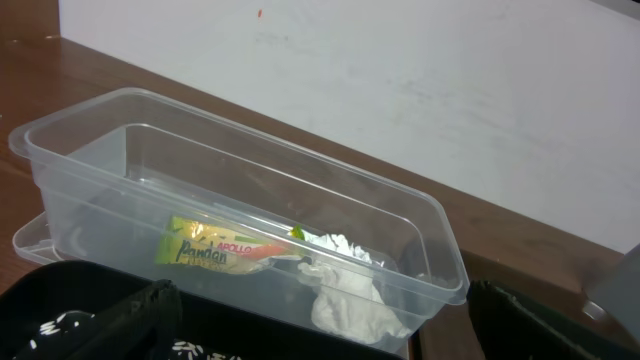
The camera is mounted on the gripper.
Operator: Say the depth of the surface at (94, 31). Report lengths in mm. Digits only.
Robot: 597
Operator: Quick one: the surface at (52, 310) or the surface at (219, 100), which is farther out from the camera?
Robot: surface at (219, 100)
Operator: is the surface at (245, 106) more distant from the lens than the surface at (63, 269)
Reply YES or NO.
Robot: YES
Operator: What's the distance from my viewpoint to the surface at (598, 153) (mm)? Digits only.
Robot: 574
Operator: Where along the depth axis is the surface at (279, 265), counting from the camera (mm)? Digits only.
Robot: 237
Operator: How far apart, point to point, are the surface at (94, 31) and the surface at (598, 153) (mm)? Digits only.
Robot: 947
